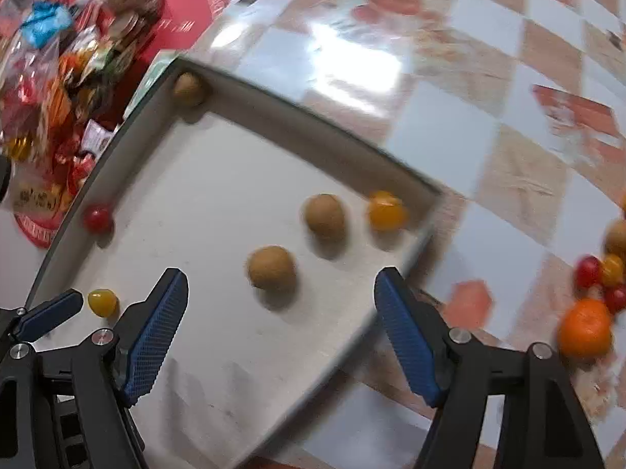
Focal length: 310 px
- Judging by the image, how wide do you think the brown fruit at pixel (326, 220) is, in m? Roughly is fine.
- 0.02 metres
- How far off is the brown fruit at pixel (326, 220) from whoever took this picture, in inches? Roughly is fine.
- 6 inches
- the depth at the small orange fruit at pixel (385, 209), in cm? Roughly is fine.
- 16 centimetres
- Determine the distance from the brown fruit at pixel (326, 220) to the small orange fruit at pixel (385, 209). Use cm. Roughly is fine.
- 3 centimetres
